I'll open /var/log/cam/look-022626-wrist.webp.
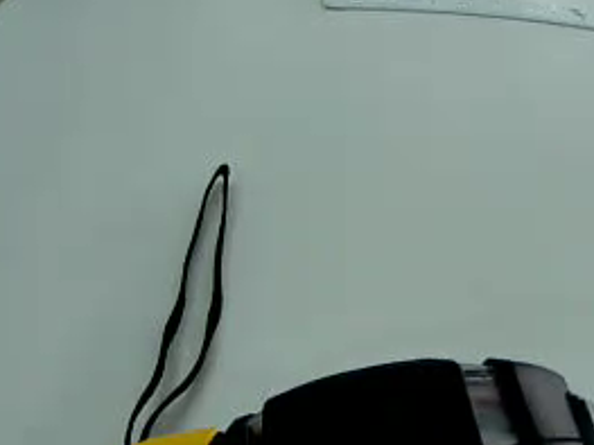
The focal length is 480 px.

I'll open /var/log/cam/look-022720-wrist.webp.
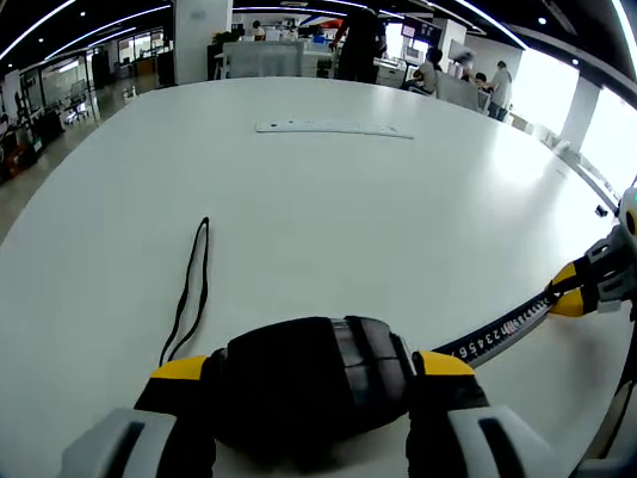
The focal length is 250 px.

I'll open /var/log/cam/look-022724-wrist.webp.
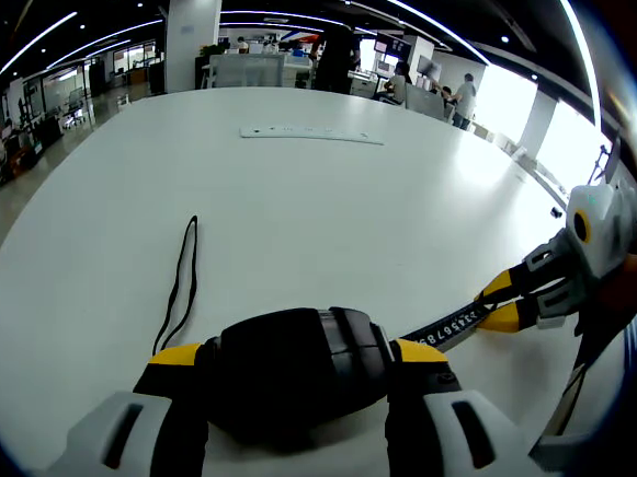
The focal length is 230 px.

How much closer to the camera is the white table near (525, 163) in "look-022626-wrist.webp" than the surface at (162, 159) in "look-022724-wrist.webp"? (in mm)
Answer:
43 millimeters
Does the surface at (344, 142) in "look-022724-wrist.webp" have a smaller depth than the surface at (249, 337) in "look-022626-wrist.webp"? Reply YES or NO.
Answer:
NO
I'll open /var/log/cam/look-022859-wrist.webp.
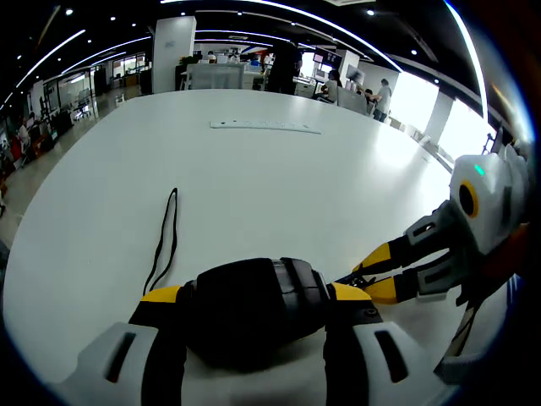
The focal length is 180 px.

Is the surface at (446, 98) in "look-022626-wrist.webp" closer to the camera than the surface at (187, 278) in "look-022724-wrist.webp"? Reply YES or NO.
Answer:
NO
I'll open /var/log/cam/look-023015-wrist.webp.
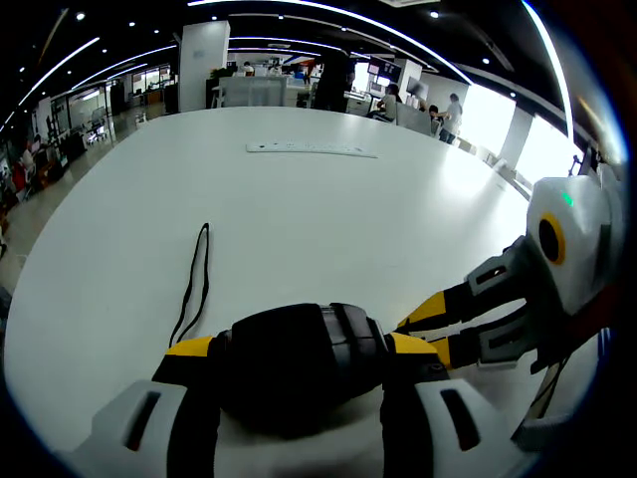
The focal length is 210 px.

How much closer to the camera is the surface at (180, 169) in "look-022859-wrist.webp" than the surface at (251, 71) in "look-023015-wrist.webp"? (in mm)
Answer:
3631 millimeters
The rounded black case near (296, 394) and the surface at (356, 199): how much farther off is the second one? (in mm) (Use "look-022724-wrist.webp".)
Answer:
Approximately 217 millimeters
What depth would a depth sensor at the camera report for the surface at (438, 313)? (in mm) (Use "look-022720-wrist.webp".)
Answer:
Approximately 175 millimeters
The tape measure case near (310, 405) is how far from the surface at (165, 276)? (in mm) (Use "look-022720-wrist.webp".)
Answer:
Approximately 165 millimeters
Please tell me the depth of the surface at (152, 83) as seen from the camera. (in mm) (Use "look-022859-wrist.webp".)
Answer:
Approximately 3246 millimeters
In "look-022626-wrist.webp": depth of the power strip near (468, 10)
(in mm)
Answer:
Approximately 382 millimeters
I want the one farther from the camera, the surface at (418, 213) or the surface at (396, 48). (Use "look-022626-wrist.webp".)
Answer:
The surface at (396, 48)
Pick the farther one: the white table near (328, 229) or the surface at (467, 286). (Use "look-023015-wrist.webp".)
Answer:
The white table near (328, 229)
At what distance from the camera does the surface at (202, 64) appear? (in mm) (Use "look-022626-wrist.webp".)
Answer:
Approximately 320 millimeters
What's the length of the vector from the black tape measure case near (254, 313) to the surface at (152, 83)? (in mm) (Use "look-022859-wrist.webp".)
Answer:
Approximately 5488 millimeters
